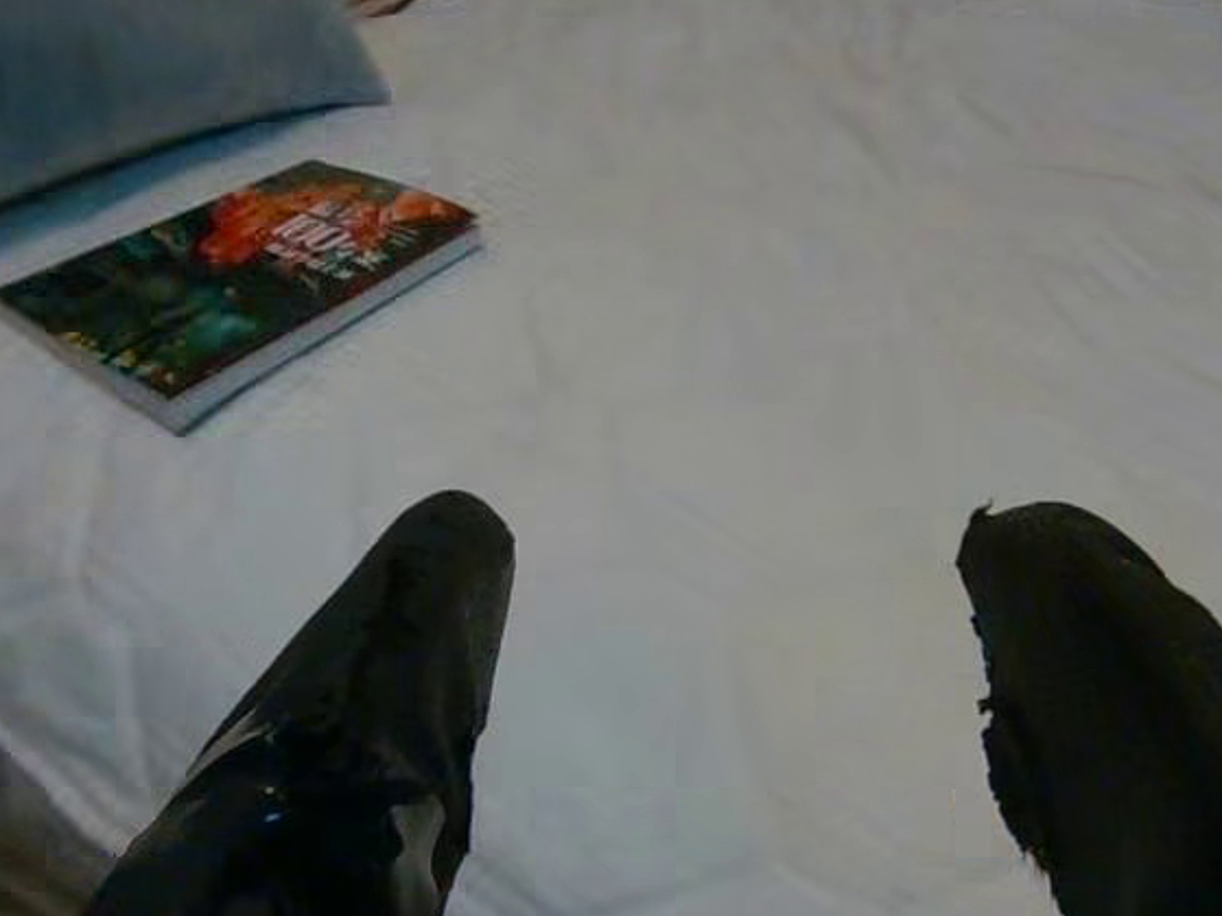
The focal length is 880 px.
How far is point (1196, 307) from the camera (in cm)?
49.2
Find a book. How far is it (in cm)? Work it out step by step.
Pixel: (232, 280)
Edges: (73, 367), (458, 204)
Size in pixels = √((458 − 73)² + (367 − 204)²) = 418 px
Real size ≈ 20.6 cm
Depth = focal length × real size / size in pixels = 880 × 20.6 / 418 = 43.4 cm
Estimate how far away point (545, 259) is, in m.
0.488
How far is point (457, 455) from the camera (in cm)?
37.6
